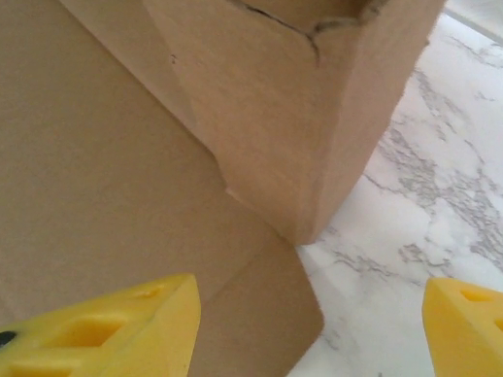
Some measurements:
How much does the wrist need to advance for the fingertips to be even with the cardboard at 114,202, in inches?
4 in

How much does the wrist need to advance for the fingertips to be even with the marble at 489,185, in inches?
5 in

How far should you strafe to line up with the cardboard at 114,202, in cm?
left: 10 cm

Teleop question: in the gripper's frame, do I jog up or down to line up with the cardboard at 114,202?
down

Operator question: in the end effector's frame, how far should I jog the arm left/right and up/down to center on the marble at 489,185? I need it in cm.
right: 11 cm, down: 5 cm

